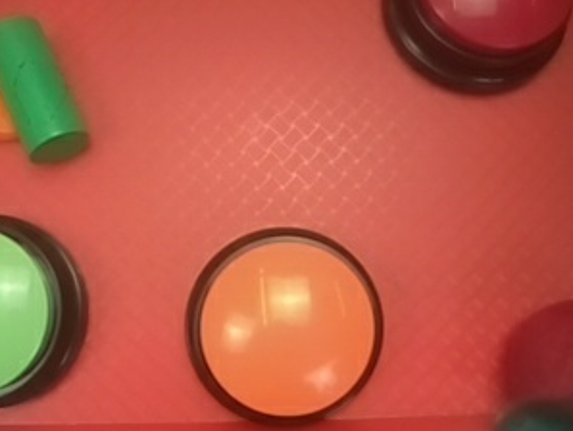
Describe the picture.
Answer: Round orange, green and red push buttons with black rims sit on a red textured surface, with a green cylinder at the upper left.
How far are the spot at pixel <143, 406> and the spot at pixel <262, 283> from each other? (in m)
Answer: approximately 0.082 meters
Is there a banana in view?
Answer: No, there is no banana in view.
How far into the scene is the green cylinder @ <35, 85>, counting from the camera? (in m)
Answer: approximately 0.272 meters
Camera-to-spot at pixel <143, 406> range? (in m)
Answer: approximately 0.272 meters
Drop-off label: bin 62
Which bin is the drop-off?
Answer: The drop-off is bin 62.
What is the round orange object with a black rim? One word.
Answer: Button
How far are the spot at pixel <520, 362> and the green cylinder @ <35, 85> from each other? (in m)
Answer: approximately 0.243 meters
